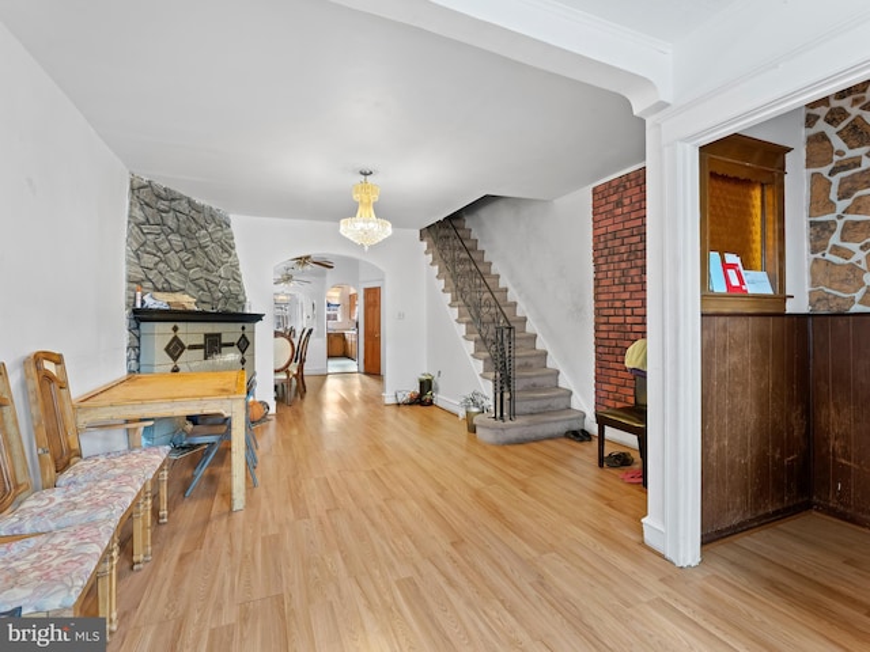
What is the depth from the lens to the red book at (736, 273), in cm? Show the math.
Edges: (730, 253), (737, 293)
Real size parallel to the image plane ≈ 24.6 cm
Size in the image = √((737 - 730)² + (293 - 253)²) = 41 px
Focal length ≈ 410 px
Distance = focal length × real size / size in the image = 410 × 24.6 / 41 = 246.0 cm
